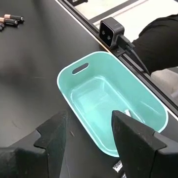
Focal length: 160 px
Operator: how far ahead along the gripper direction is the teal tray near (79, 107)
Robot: 16.4 cm
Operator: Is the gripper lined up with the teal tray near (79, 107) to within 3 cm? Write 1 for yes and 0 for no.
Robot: 0
